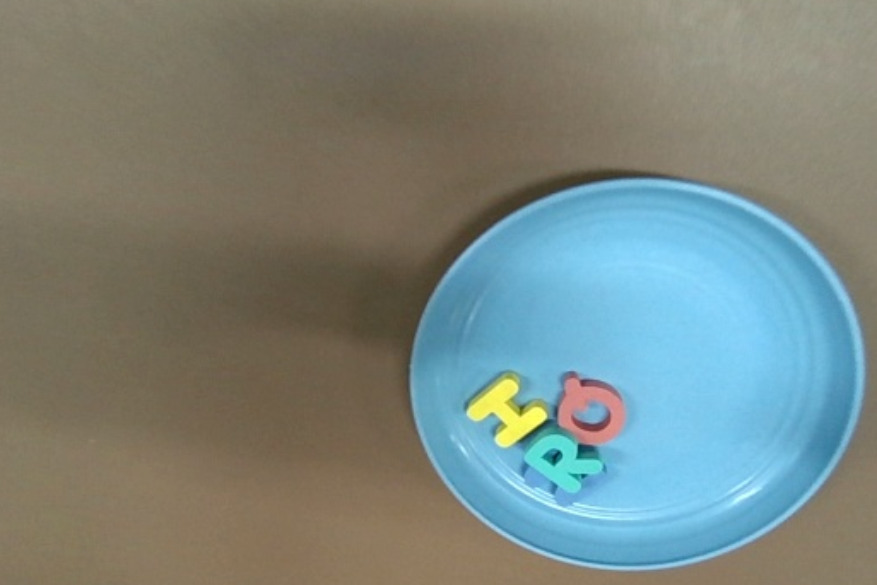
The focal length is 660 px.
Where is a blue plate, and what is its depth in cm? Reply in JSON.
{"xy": [665, 289], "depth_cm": 29.0}
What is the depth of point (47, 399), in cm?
38.6
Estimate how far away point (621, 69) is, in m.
0.259
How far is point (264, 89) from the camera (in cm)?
28.6
